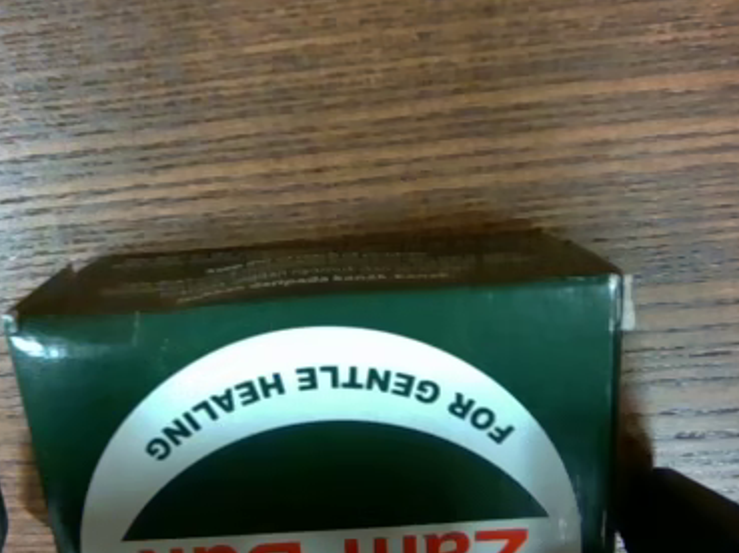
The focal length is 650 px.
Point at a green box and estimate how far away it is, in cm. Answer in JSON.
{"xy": [321, 411], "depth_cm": 6.8}
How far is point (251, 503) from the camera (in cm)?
7.0
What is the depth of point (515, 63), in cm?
8.4
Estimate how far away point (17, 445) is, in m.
0.100
